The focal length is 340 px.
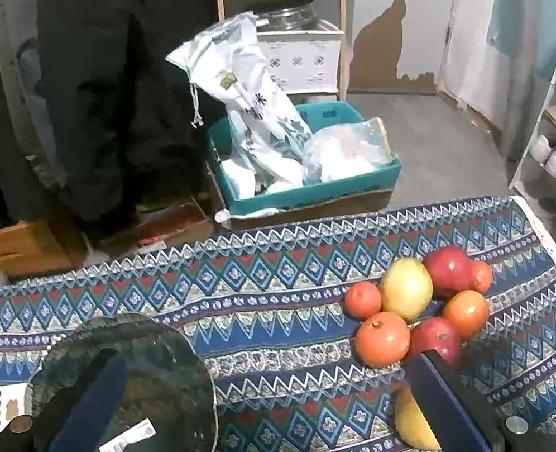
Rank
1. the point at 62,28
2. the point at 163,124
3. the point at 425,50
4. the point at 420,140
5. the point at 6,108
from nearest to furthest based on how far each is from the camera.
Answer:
the point at 62,28, the point at 6,108, the point at 163,124, the point at 420,140, the point at 425,50

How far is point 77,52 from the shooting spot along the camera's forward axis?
0.417 metres

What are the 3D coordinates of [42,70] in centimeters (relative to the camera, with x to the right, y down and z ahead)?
(-37.3, -25.9, 41.4)

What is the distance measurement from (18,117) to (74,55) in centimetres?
16.5

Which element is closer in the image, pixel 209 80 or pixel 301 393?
pixel 301 393

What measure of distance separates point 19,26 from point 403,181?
3.974 feet

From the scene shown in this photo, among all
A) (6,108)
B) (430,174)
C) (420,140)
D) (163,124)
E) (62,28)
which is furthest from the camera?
(420,140)

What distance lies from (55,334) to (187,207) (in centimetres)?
52.0

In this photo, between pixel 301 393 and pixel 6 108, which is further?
pixel 6 108

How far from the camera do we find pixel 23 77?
0.415 m

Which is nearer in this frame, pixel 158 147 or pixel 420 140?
pixel 158 147

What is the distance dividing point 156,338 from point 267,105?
1.680ft

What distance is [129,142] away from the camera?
638mm

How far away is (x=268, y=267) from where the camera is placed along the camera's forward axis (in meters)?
0.448

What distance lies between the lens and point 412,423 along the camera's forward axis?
10.92 inches

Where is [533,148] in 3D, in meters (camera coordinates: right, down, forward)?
(0.970, -0.315, 1.013)

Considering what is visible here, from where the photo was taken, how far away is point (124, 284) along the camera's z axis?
0.427m

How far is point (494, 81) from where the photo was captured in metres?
1.401

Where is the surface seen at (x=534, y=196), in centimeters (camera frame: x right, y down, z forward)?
(105.0, -14.3, 111.1)

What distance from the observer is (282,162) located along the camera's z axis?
0.654 meters

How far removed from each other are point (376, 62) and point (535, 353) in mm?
1636

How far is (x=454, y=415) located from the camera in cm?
7.1

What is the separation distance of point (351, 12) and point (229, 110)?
748mm
